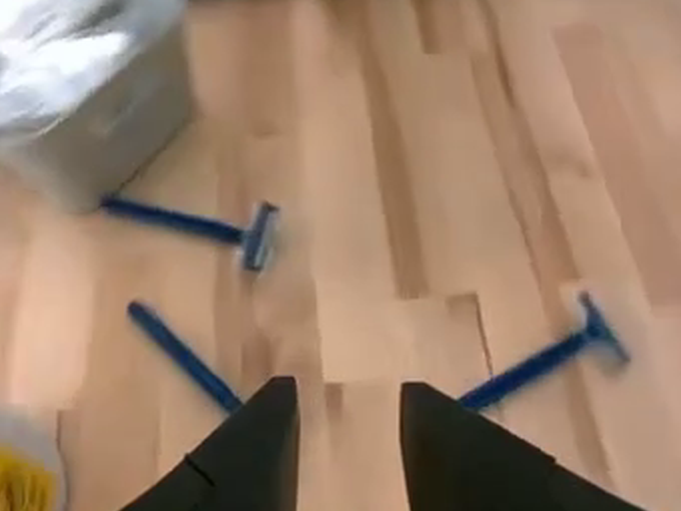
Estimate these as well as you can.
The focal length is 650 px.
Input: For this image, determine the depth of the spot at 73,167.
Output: 0.365 meters
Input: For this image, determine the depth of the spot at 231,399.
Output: 0.328 meters
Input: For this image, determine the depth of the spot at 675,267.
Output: 0.364 meters
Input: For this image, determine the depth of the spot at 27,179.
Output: 0.394 meters
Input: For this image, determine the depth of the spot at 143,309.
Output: 0.360 meters
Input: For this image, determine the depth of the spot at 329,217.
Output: 0.392 meters
